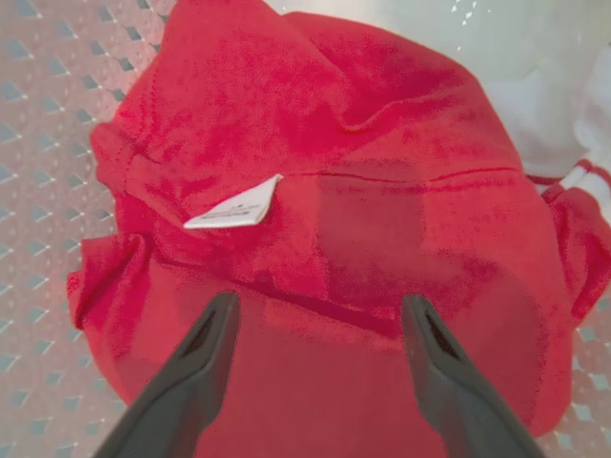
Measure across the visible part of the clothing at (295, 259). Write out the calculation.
Physical span ≈ 18.7 cm
Edge pixels: (114, 195), (570, 357)
Span in the image = √((570 − 114)² + (357 − 195)²) = 484 px
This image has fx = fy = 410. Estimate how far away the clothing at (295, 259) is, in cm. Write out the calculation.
Distance from the camera = focal length × physical span / span in the image = 410 × 18.7 / 484 = 15.8 cm
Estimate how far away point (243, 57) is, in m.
0.163
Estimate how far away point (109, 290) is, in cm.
15.7
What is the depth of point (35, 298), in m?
0.142
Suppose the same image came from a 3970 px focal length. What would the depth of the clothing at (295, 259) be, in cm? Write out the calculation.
Distance from the camera = focal length × physical span / span in the image = 3970 × 18.7 / 484 = 153.4 cm
